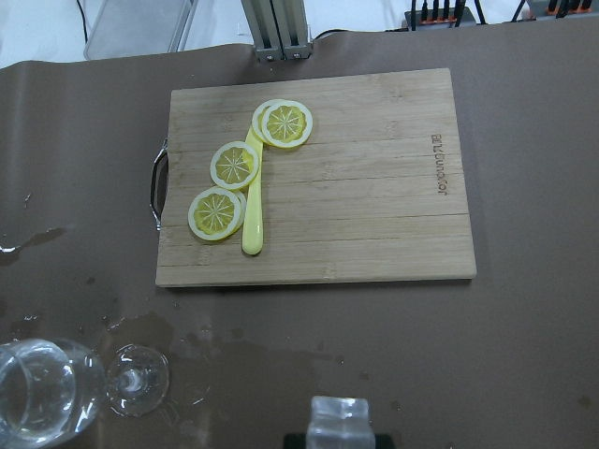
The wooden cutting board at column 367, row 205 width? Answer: about 32.1 cm
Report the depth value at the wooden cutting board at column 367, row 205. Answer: about 45.6 cm
